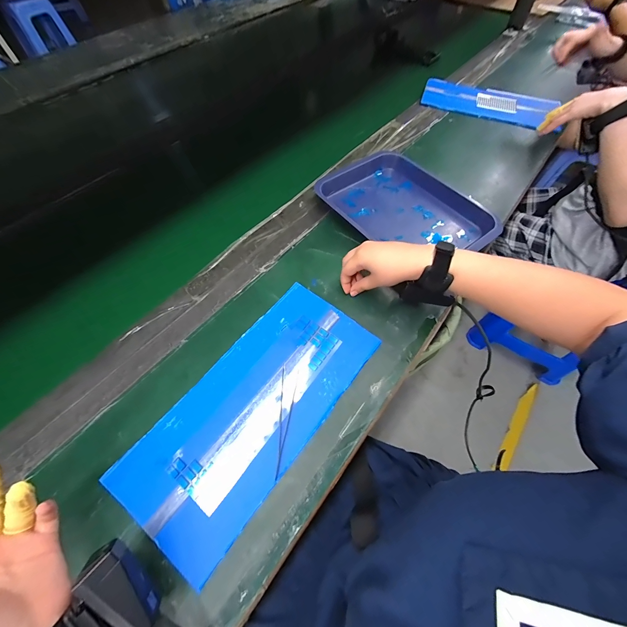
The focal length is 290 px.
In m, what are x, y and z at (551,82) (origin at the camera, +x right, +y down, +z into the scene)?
(0.646, -0.628, 0.774)

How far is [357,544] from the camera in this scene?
1.129ft

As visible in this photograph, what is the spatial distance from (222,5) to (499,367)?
6.247 ft

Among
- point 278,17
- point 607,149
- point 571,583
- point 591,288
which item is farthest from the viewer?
point 278,17

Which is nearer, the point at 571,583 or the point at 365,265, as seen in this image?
the point at 571,583

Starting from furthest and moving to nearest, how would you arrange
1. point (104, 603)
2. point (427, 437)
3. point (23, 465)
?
point (427, 437)
point (23, 465)
point (104, 603)

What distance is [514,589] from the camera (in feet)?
0.501

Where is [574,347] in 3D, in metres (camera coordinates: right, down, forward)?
(0.277, 0.036, 0.303)

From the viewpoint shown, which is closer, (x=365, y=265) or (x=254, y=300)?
(x=365, y=265)

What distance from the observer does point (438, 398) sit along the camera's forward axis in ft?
3.590

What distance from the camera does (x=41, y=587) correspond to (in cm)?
22.0

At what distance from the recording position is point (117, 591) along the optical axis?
8.82 inches

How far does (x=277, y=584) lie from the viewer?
1.104ft

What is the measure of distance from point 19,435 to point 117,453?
12.2cm

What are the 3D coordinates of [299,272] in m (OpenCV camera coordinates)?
(-0.023, -0.067, 0.461)

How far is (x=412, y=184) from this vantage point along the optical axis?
1.877 feet

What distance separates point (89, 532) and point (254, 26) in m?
1.552

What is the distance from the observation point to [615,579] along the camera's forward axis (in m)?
0.140

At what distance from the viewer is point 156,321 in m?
0.416

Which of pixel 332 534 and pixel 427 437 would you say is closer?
pixel 332 534

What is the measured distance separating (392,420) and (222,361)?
850 millimetres

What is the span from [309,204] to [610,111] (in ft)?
1.856
